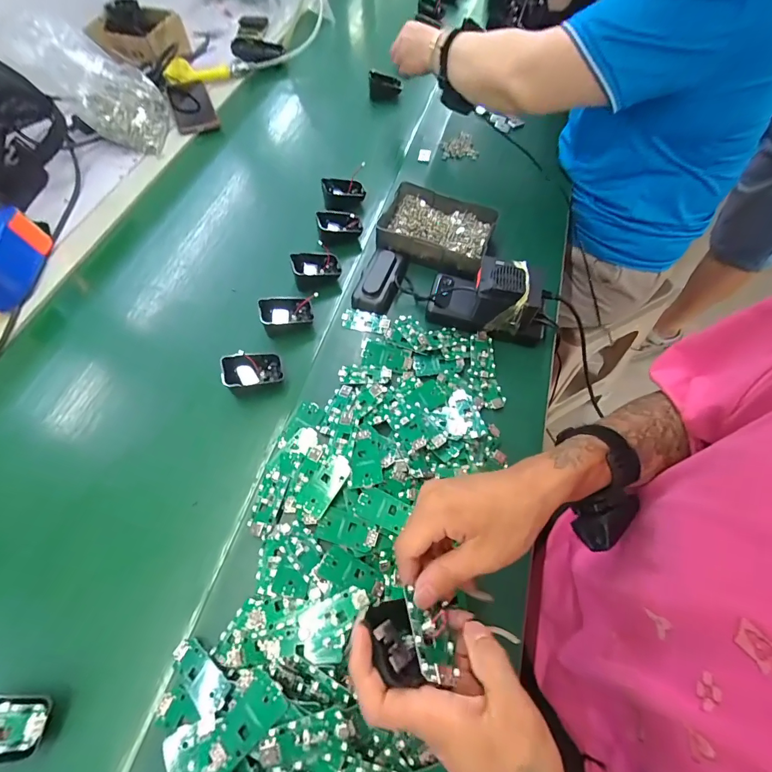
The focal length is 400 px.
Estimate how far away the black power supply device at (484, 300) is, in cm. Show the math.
Endpoints: (427, 301), (543, 300)
True size ~ 14.9 cm
Size in the image = sqrt((543 - 427)**2 + (301 - 300)**2) = 116 px
Depth = focal length * true size / size in the image = 400 * 14.9 / 116 = 51.4 cm
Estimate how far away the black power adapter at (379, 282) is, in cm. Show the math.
Endpoints: (394, 252), (365, 311)
True size ~ 9.2 cm
Size in the image = sqrt((394 - 365)**2 + (311 - 252)**2) = 66 px
Depth = focal length * true size / size in the image = 400 * 9.2 / 66 = 55.8 cm
